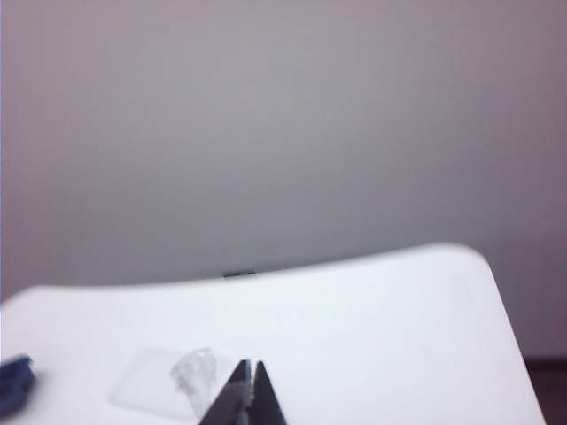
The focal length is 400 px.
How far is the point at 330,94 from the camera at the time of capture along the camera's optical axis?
70.6 centimetres

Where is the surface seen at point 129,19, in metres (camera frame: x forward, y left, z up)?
(0.722, 0.283, 0.343)

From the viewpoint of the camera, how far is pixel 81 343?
1.695 ft

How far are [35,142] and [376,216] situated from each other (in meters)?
0.76

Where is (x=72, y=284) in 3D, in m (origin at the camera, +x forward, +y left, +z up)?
(1.150, 0.614, -0.209)

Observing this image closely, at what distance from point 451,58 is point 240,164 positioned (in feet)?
1.39

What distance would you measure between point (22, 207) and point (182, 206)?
0.44 metres

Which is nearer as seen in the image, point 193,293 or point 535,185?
point 193,293

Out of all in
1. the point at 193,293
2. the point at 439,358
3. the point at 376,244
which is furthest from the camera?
the point at 376,244

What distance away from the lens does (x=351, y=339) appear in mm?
414

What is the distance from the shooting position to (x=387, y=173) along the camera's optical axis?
2.483ft

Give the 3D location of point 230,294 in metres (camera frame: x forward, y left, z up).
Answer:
(0.526, 0.076, -0.109)

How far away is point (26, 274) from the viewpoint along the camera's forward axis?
45.73 inches

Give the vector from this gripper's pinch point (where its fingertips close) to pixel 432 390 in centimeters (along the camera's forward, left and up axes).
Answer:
(24.8, -13.1, -11.5)

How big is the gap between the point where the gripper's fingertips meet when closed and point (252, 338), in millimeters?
369

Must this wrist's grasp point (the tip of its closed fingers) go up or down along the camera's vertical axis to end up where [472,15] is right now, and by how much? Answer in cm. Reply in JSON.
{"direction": "up", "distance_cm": 32.6}

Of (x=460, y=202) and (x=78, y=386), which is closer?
(x=78, y=386)

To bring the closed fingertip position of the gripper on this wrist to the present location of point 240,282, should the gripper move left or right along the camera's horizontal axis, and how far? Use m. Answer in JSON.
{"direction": "left", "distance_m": 0.056}

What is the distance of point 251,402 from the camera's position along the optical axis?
86 millimetres

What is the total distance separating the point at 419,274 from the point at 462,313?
0.07m

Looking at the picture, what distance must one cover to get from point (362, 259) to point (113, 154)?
58.7 centimetres

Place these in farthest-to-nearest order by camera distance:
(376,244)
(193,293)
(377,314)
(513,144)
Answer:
1. (376,244)
2. (513,144)
3. (193,293)
4. (377,314)

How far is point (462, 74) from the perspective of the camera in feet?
2.10

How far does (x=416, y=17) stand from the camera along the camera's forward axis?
24.25 inches

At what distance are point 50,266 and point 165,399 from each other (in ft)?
2.96

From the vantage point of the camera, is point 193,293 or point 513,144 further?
point 513,144

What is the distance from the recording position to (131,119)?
822mm
